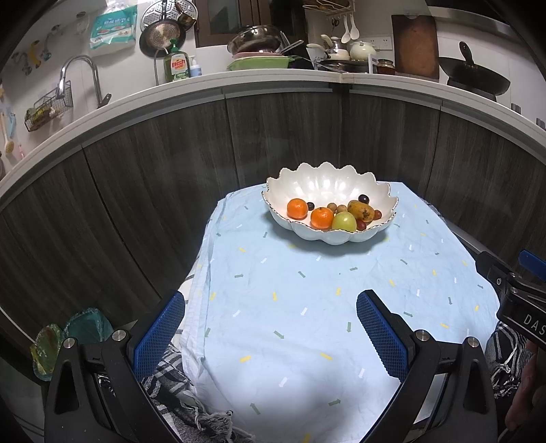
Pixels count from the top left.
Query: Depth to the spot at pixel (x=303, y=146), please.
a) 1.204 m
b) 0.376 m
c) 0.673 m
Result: c
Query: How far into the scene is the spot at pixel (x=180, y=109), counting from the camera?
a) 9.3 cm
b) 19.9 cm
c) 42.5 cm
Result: c
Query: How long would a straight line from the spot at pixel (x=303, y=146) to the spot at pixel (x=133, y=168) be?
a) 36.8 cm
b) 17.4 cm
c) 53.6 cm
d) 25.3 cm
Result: c
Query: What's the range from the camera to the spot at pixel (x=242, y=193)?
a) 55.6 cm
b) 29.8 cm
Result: a
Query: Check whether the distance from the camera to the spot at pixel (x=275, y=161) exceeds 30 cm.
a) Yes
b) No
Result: a
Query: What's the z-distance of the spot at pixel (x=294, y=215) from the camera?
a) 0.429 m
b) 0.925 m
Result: a
